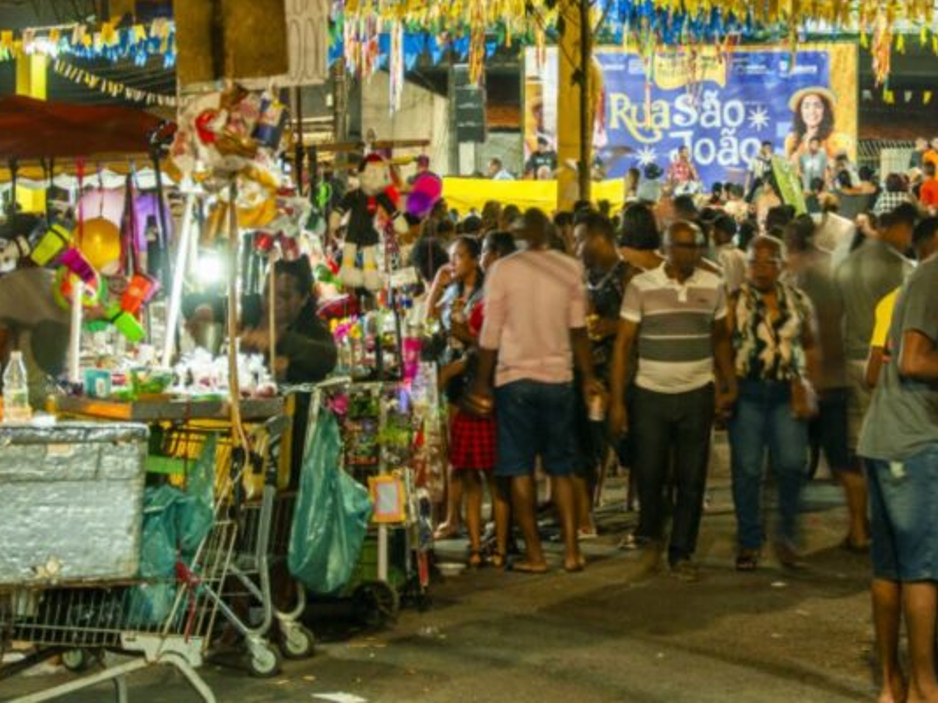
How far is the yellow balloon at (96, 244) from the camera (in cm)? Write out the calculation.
Edges: (99, 216), (99, 273)
True span ~ 32.8 cm
Apparent span = 273 - 216 = 57 px
Focal length ~ 1740 px
Depth = focal length * true span / apparent span = 1740 * 32.8 / 57 = 1001.3 cm
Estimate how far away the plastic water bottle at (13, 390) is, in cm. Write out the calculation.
Edges: (14, 350), (14, 421)
True span ~ 30.8 cm
Apparent span = 421 - 350 = 71 px
Depth = focal length * true span / apparent span = 1740 * 30.8 / 71 = 754.8 cm
